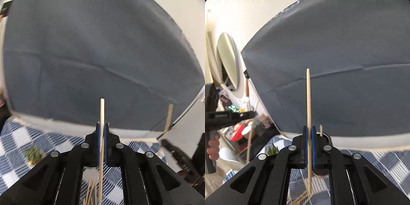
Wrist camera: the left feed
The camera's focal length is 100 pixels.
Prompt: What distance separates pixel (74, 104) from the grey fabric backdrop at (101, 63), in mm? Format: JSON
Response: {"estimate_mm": 189}

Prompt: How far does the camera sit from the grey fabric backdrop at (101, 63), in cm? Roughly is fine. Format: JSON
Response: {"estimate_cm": 28}

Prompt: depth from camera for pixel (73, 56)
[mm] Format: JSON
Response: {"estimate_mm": 246}

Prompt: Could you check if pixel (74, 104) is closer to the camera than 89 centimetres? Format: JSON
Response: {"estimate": true}

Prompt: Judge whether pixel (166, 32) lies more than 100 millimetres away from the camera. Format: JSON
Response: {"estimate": true}

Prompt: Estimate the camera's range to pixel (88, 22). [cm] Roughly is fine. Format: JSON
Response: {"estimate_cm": 19}

